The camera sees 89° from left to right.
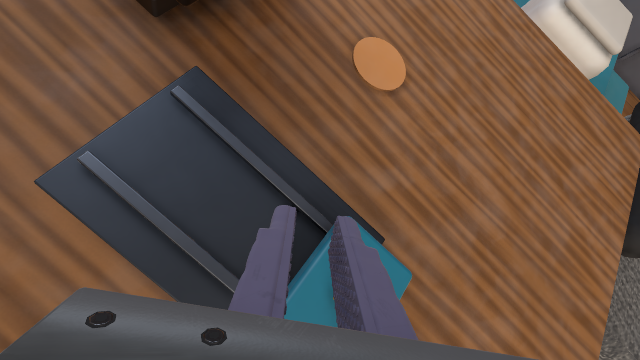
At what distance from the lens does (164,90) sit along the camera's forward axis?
0.324 m

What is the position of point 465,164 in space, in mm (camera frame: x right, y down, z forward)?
(198, -21, 447)

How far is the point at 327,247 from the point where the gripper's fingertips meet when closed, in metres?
0.113

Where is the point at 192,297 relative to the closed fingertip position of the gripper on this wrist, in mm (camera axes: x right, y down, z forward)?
(-106, 73, 100)

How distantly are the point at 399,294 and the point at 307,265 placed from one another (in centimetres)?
9.2

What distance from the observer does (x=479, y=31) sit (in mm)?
543

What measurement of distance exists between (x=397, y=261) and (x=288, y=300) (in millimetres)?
112

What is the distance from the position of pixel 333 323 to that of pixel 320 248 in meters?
0.063

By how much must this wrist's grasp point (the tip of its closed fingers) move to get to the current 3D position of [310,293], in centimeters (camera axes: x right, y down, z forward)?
(-0.4, 6.6, 9.0)

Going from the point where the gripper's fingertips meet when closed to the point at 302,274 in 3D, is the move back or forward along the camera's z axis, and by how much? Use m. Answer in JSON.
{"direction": "forward", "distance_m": 0.096}

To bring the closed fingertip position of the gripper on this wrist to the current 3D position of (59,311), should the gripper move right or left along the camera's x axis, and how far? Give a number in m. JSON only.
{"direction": "left", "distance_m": 0.044}

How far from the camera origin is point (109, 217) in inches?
10.92

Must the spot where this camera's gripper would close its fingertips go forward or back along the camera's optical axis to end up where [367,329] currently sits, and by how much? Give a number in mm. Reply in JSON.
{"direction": "back", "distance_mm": 92}

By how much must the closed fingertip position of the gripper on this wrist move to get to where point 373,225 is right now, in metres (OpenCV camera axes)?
(0.064, 0.023, 0.185)

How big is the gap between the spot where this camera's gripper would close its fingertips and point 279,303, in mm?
90

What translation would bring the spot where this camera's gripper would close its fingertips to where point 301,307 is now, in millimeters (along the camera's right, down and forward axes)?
(-11, 76, 85)

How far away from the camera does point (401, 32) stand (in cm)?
47.3

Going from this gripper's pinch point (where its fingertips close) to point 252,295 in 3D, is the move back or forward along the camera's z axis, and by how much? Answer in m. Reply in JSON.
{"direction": "back", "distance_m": 0.089}

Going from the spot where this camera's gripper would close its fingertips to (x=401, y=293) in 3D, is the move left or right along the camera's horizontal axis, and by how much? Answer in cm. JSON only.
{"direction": "right", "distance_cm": 8.0}

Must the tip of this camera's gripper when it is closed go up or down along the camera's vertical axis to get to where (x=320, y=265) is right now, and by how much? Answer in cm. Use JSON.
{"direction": "down", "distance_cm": 4.5}
